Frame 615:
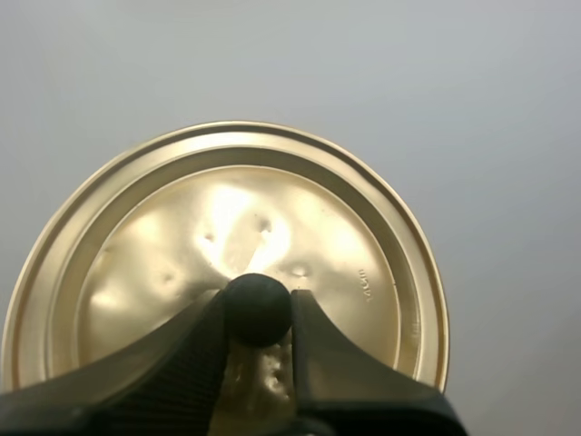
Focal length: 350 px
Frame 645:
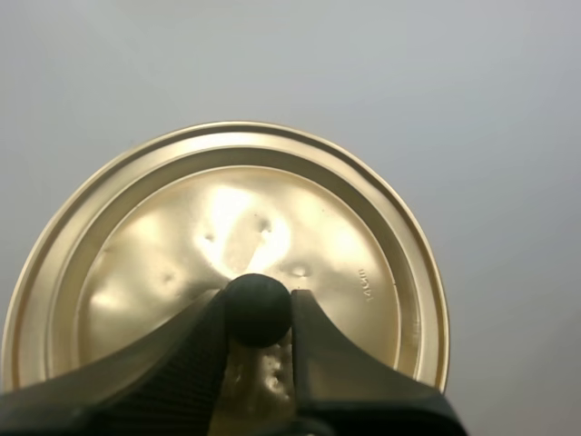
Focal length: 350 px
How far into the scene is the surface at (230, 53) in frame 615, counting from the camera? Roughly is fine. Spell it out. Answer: Thirty-six centimetres.
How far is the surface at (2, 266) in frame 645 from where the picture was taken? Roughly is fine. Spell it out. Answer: Thirty-four centimetres.
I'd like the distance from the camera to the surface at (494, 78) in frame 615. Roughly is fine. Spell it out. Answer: Thirty-eight centimetres.
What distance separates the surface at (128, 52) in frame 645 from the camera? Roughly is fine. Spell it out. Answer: Thirty-five centimetres.
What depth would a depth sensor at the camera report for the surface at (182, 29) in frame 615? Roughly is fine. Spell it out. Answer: Thirty-five centimetres.
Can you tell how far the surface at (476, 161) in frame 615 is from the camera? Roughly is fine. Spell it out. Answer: Thirty-eight centimetres.
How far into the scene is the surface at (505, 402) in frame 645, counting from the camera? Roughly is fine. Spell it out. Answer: Forty-one centimetres.
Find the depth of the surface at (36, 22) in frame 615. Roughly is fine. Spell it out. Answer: Thirty-four centimetres.
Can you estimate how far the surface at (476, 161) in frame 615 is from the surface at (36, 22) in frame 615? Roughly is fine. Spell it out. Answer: Forty-six centimetres.
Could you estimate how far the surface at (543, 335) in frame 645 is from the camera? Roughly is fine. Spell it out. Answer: Forty centimetres.
